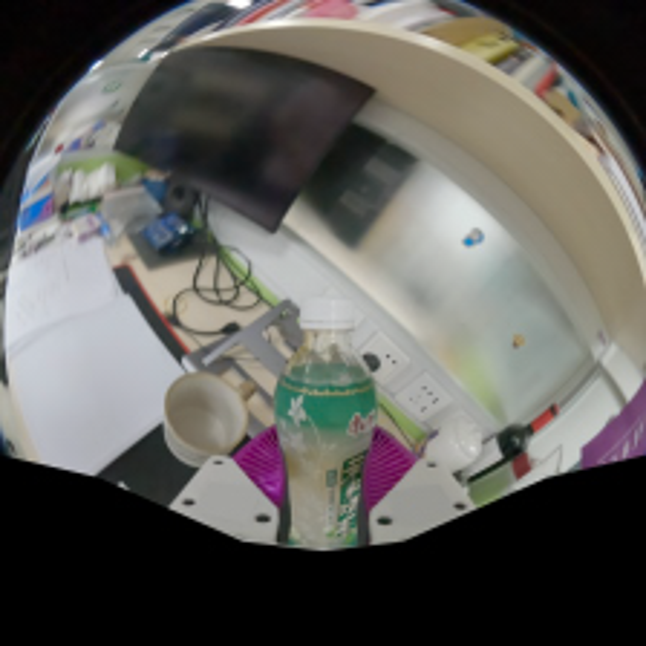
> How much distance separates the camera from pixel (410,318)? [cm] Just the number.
44.0
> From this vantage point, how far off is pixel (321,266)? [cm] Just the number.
44.7
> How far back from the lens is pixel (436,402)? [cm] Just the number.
41.9
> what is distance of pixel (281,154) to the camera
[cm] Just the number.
34.0
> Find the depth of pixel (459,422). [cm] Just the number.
35.8
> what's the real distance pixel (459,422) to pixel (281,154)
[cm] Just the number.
53.6
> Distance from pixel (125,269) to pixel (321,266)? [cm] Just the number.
37.3
